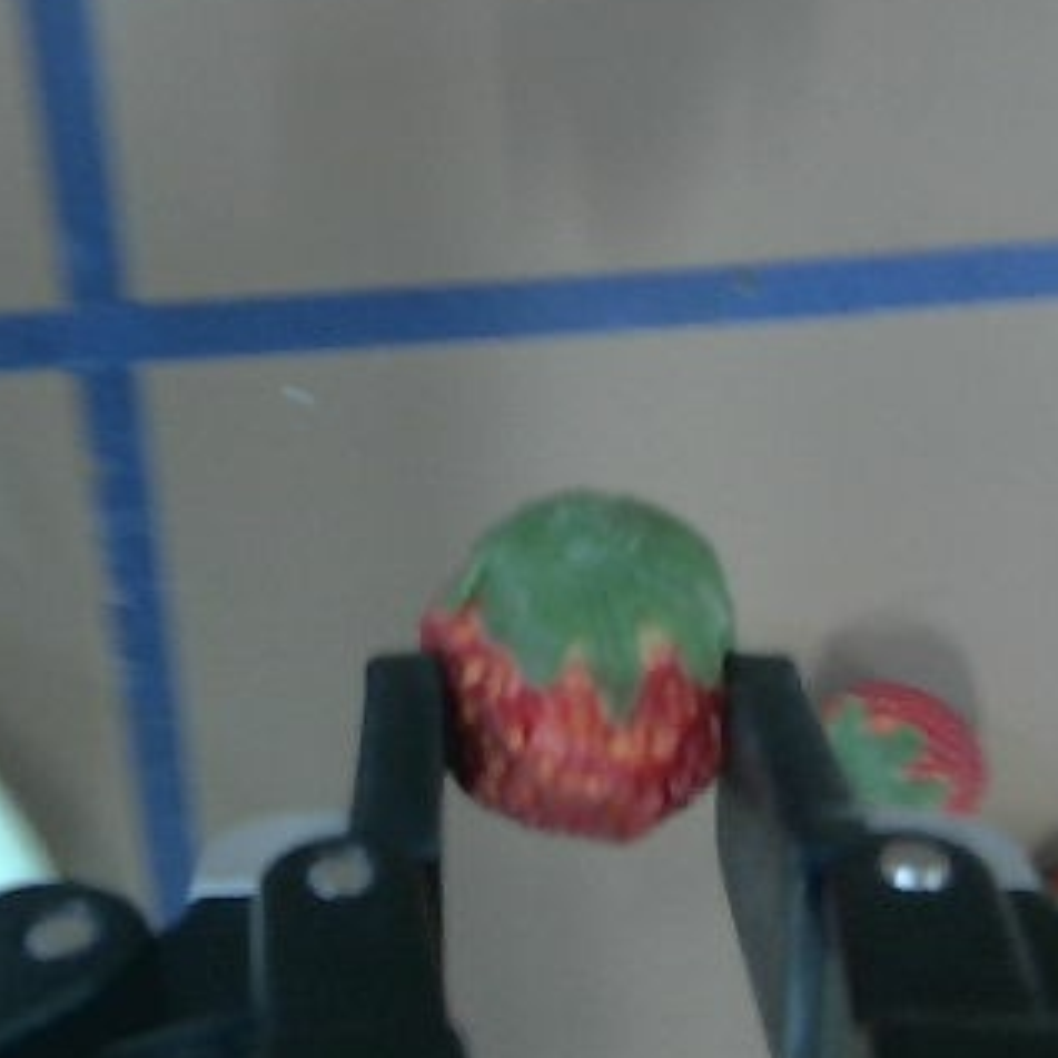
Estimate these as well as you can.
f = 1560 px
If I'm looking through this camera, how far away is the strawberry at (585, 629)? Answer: I'd estimate 5.7 in.
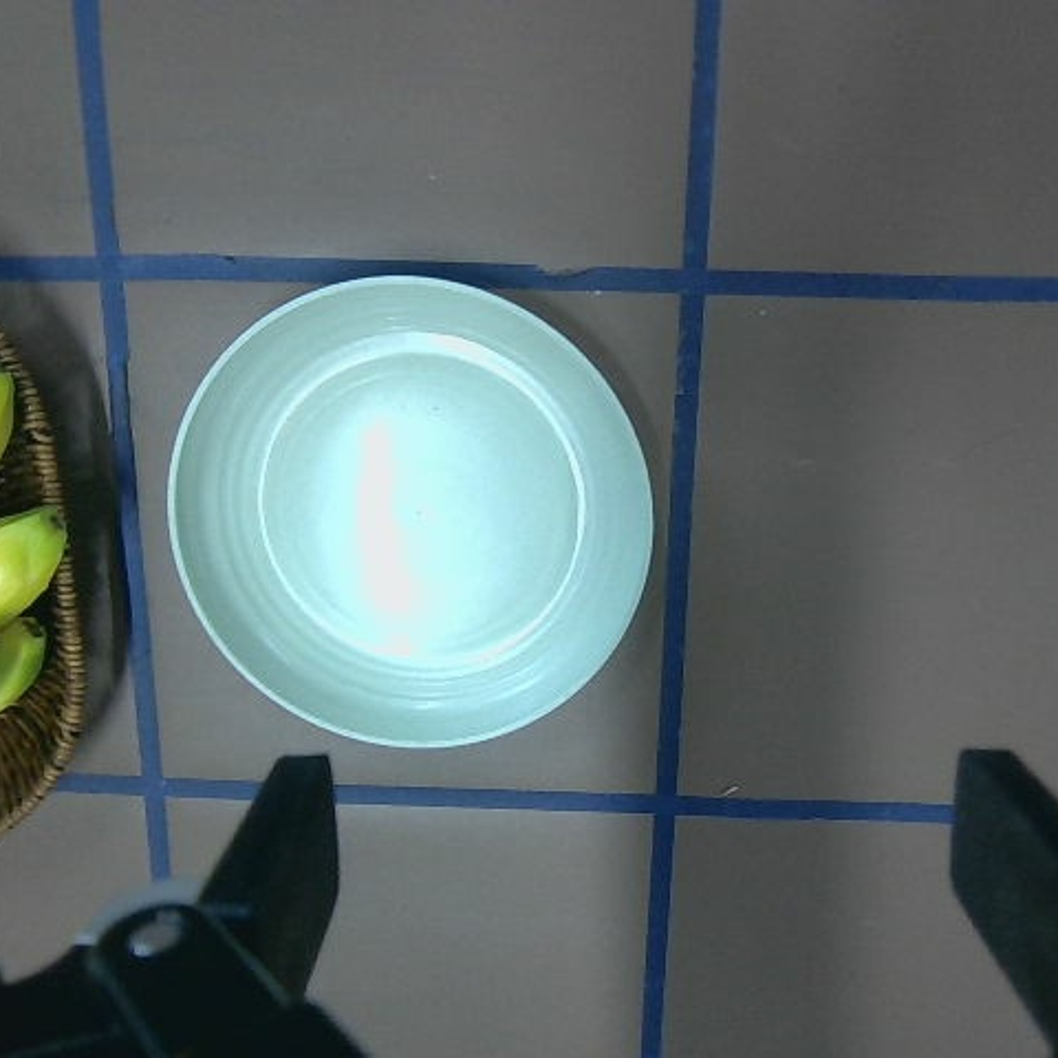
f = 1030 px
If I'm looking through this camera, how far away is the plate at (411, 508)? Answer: I'd estimate 17.2 in.
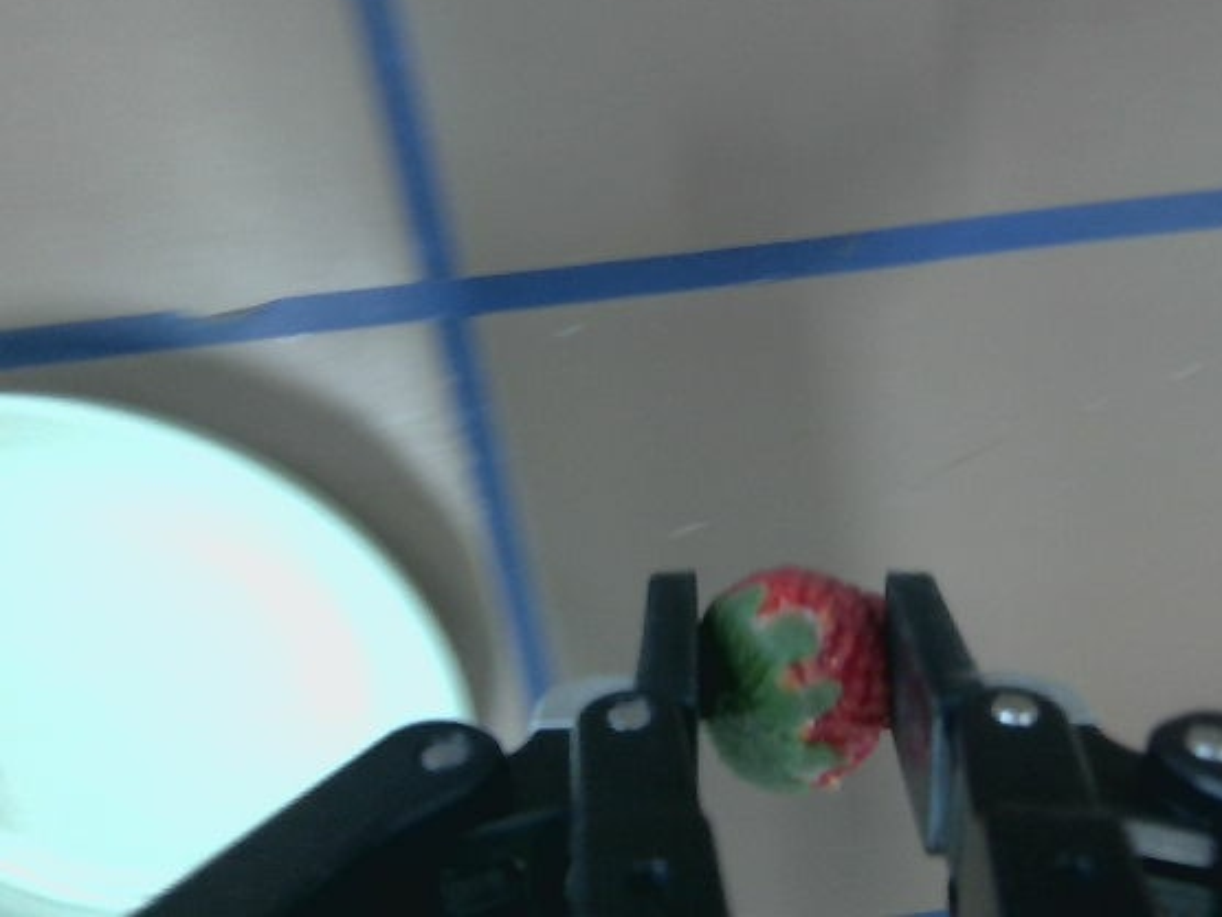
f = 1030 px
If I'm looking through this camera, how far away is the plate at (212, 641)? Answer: I'd estimate 10.7 in.
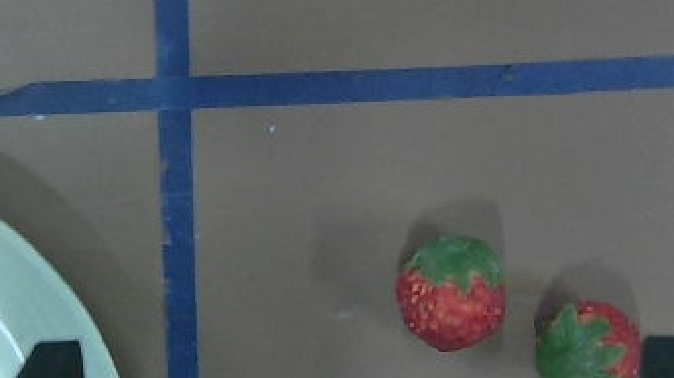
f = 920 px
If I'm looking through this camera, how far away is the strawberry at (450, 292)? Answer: I'd estimate 10.4 in.
